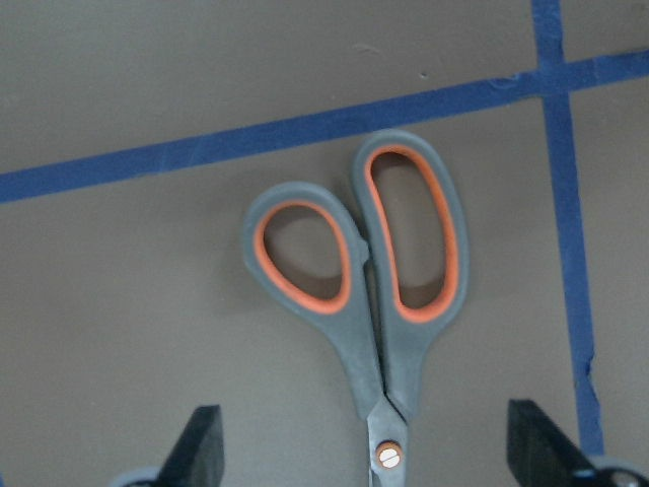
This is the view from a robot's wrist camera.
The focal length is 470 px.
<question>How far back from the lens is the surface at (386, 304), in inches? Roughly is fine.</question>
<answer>~7 in</answer>
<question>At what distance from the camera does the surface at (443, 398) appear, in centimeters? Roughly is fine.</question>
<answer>~19 cm</answer>
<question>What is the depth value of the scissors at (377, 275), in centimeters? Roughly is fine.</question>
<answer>~17 cm</answer>
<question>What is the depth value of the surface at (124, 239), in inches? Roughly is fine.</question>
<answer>~7 in</answer>
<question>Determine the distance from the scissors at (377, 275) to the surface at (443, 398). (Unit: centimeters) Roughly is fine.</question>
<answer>~6 cm</answer>
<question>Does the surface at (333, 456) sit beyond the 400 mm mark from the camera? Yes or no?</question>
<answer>No</answer>
